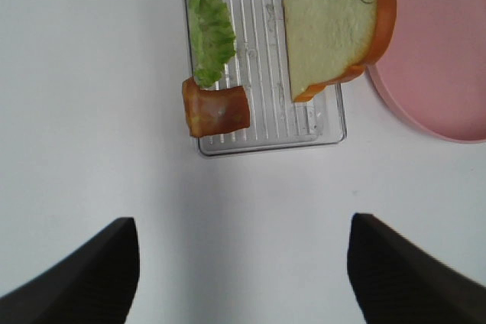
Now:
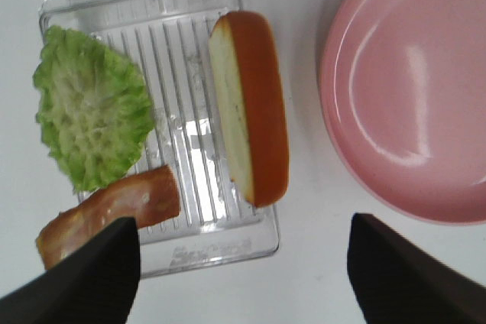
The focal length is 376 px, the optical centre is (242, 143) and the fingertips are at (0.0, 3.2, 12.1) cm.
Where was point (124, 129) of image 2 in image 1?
[213, 51]
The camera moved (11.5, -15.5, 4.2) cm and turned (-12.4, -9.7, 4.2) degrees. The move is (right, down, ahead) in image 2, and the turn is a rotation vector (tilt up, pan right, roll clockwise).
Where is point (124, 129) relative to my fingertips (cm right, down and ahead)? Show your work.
Same point in image 1: (213, 51)
Lens distortion: small
With the camera's turn undone = (213, 51) rotated by (12.4, 9.7, -4.2) degrees = (267, -41)
Parallax in y = -41 - 129 = -170 px
Pixels from centre = -41 - 143 = -184 px
Depth = (focal length × move down - pixels from centre × move ahead) / parallax = (376 × (-15.5) - (-184) × 4.2) / (-170) = (-5828 - (-772.8)) / (-170) = -5055.2 / (-170) = 29.7 cm
Right of the camera = (x - centre x) × depth / focal length = (124 - 242) × 29.7 / 376 = -9.3 cm
Down from the camera = (y - centre y) × depth / focal length = (129 - 143) × 29.7 / 376 = -1.1 cm
From the fingertips = (right, down, depth) - fingertips = (-9.3, -1.1, 29.7) - (0.0, 3.2, 12.1) = (-9.3, -4.3, 17.6) cm
Would closing now pinch that exact spot? no
